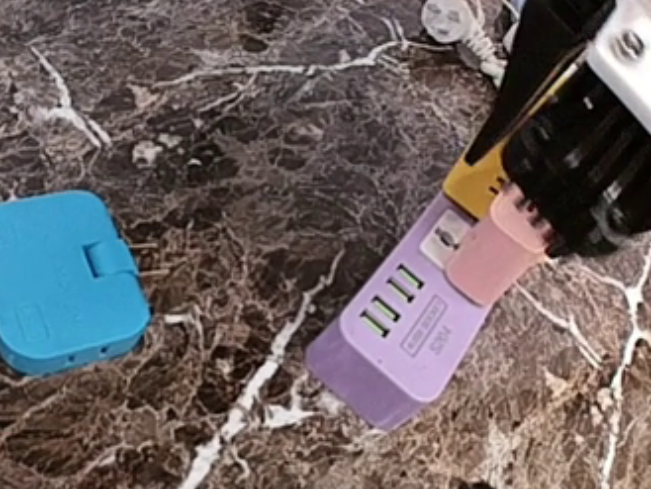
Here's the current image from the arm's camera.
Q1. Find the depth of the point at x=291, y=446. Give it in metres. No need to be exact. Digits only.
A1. 0.25

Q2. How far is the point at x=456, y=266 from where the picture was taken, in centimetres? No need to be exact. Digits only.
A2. 28

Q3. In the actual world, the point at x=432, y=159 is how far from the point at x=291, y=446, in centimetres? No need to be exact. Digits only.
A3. 19

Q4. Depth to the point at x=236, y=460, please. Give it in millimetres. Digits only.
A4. 233

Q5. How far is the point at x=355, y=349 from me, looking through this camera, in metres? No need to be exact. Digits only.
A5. 0.25

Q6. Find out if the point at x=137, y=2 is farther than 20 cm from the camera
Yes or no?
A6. yes

